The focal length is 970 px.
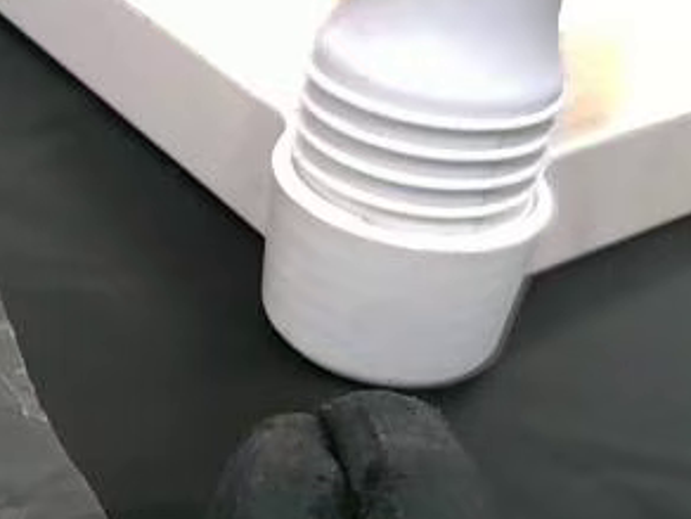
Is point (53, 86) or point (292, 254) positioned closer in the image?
point (292, 254)

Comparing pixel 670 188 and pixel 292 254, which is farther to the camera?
pixel 670 188

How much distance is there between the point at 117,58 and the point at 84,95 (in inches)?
1.30

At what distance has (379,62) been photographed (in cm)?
16.1

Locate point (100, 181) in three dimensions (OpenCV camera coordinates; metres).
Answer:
(-0.060, -0.019, 0.234)

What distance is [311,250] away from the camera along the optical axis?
6.83 inches

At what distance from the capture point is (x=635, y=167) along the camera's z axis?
0.233 m

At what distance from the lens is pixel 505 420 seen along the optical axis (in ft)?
0.636

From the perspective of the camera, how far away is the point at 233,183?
212 mm

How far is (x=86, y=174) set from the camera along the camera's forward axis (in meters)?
0.236

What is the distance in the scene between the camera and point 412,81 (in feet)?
0.526

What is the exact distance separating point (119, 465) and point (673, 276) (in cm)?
15.2

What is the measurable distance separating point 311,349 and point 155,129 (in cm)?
7.8

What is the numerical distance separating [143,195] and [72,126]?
0.036 meters

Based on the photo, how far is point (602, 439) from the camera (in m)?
0.194

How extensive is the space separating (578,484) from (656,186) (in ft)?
0.301

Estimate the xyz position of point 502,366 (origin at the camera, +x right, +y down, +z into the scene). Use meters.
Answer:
(0.033, 0.023, 0.207)

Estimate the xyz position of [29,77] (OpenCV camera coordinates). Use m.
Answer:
(-0.089, -0.051, 0.270)

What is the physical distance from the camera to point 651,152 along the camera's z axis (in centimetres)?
23.5

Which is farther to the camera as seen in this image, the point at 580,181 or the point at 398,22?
the point at 580,181
